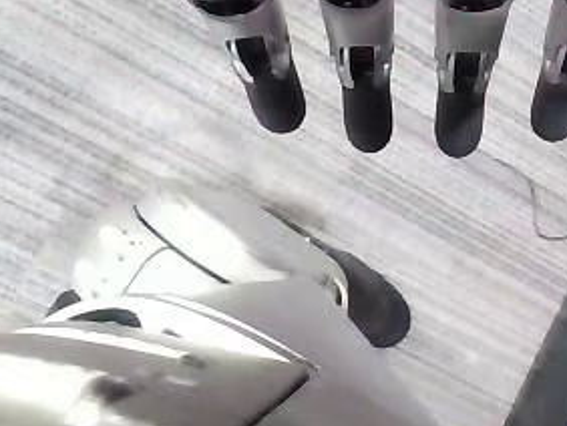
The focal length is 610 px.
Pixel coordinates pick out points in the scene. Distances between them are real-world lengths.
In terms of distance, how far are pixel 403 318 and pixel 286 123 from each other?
1.418 ft

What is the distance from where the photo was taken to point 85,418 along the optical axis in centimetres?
9.8

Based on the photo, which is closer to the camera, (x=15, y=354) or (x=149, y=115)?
(x=15, y=354)

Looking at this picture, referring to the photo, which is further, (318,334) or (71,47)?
(71,47)

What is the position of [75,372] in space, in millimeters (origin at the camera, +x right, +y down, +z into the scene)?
(-34, 28, 113)

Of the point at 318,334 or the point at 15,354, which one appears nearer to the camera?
the point at 15,354

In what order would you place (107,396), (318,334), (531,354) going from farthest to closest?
(531,354) > (318,334) > (107,396)

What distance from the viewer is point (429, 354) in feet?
1.955

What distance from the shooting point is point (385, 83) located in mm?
181

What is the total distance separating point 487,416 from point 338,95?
360 mm

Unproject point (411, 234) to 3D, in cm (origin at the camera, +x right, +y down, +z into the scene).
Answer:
(12.8, 2.0, 61.1)

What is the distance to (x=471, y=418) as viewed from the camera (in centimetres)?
58.7

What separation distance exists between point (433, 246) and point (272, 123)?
17.56 inches

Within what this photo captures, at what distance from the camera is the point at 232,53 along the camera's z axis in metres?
0.166

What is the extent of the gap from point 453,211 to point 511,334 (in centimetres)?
14.3

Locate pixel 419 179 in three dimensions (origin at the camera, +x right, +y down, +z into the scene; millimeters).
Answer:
(138, -35, 618)

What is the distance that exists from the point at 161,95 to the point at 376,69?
18.81 inches

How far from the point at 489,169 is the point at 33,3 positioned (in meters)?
0.443

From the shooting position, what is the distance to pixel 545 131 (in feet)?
0.570

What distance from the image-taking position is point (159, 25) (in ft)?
2.089

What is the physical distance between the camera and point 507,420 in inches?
23.07

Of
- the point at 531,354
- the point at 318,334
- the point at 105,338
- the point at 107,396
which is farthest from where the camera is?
the point at 531,354

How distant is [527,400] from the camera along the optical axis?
0.569 metres
